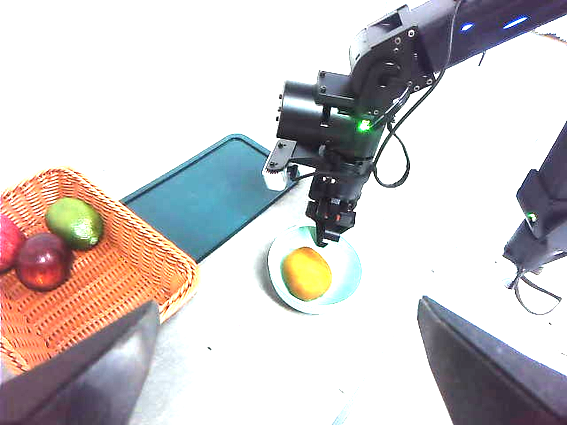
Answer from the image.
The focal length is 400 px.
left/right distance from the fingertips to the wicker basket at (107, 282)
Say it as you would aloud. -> Left by nine inches.
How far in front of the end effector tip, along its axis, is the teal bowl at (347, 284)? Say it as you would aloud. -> Thirteen inches.
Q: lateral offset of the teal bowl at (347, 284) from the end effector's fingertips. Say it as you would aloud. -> Right by three inches.
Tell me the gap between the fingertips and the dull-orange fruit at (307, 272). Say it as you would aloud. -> Fifteen inches.
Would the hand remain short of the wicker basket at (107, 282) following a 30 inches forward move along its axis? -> No.
